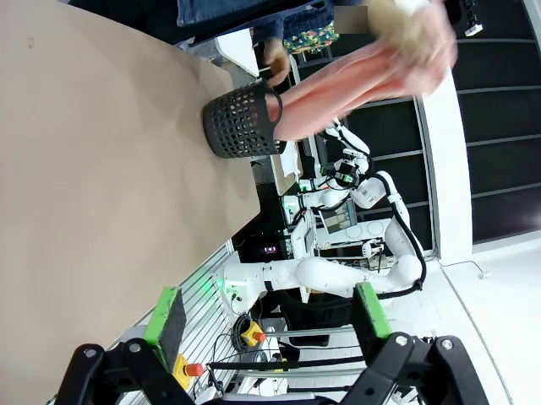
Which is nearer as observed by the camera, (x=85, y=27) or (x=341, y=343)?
(x=85, y=27)

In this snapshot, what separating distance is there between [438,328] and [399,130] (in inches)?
110.29

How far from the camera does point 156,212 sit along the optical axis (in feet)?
1.978

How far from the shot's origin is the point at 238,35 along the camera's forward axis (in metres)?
1.366

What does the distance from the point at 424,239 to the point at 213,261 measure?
14.333 ft

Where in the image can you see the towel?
(354, 76)

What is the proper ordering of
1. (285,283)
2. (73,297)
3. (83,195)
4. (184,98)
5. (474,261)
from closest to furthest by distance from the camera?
(73,297)
(83,195)
(184,98)
(285,283)
(474,261)

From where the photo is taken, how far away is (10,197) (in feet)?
0.949

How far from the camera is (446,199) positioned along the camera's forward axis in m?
4.030

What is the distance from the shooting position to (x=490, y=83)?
3390 millimetres

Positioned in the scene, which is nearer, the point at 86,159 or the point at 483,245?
the point at 86,159

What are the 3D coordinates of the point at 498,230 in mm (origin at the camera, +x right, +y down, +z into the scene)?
(3661, 379, 3954)

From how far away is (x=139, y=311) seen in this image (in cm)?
49.9

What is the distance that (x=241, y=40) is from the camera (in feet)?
4.627

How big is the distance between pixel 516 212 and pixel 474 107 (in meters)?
1.824

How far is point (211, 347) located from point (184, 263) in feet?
1.517

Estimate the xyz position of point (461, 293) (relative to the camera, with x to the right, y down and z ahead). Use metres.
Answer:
(2.476, 1.117, 3.333)

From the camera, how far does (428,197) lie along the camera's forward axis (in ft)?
14.109
